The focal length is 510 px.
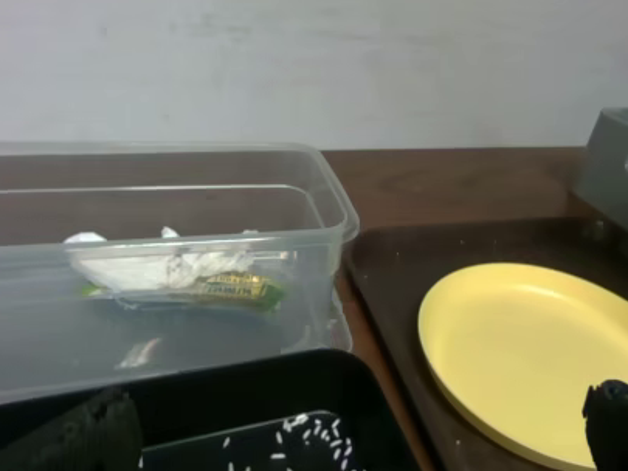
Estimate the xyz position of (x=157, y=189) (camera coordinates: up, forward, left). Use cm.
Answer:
(3.3, 36.9, 11.0)

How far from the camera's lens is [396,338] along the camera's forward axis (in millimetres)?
346

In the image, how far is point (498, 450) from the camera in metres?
0.275

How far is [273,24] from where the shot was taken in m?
0.538

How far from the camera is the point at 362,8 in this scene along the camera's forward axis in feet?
1.797

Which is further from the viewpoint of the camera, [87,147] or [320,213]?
[87,147]

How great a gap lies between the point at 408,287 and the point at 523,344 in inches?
3.82

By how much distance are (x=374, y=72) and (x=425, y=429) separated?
0.431 meters

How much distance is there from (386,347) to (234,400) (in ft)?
0.369

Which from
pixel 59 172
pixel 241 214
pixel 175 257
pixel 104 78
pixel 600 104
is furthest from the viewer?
pixel 600 104

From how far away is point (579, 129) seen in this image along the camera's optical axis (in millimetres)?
700

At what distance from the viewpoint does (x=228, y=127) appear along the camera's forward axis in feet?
1.923

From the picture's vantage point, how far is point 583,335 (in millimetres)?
356

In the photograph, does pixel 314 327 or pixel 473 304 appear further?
pixel 473 304

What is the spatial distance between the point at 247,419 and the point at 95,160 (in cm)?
20.3

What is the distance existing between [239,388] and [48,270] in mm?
111

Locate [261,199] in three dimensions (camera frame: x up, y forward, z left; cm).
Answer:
(2.8, 38.7, 3.9)

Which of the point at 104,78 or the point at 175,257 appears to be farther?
the point at 104,78

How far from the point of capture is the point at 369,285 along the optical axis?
397 mm

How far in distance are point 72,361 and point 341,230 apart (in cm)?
16.7

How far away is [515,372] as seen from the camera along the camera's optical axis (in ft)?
1.060

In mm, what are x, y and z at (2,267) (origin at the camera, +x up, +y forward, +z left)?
(-15, 244, 142)

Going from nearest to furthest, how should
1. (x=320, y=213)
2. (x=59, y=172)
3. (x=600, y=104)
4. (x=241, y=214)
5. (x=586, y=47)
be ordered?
(x=320, y=213), (x=59, y=172), (x=241, y=214), (x=586, y=47), (x=600, y=104)
